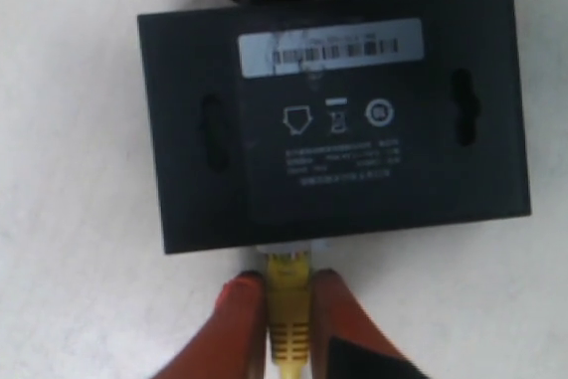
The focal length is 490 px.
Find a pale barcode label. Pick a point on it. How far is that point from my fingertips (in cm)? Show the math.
Where the fingertips would meet: pixel (290, 303), depth ~ 12.0 cm
Pale barcode label: pixel (330, 48), depth ~ 9.6 cm
Forward = object depth - fingertip depth = 9.6 - 12.0 = -2.4 cm
Right of the fingertips ~ 0.8 cm
Down from the fingertips ~ -5.6 cm
Straight-line distance = sqrt(forward**2 + right**2 + down**2) = sqrt((-2.4)**2 + 0.8**2 + (-5.6)**2) = 6.1 cm
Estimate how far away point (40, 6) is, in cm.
12.8
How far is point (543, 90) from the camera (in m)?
0.13
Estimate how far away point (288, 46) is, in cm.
9.6
